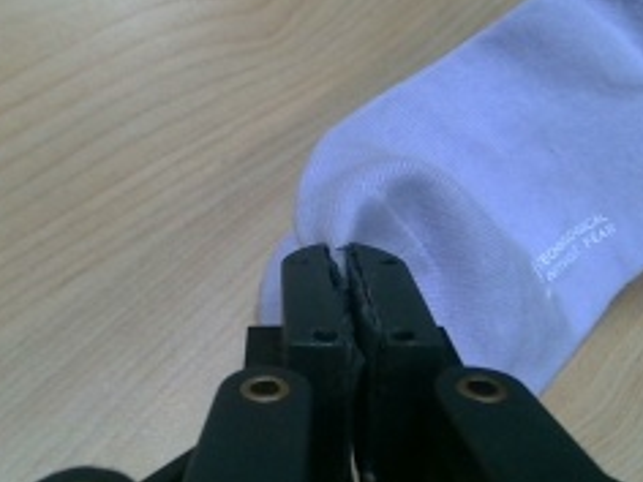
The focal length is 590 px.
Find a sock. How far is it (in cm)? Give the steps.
Position in the image: (549, 162)
Edges: (443, 60), (640, 270)
Span in pixels = sqrt((640 - 443)**2 + (270 - 60)**2) = 288 px
Physical span ~ 7.7 cm
Depth = focal length * physical span / span in pixels = 590 * 7.7 / 288 = 15.8 cm
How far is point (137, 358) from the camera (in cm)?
16.3
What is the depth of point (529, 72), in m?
0.155
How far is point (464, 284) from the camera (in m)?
0.113
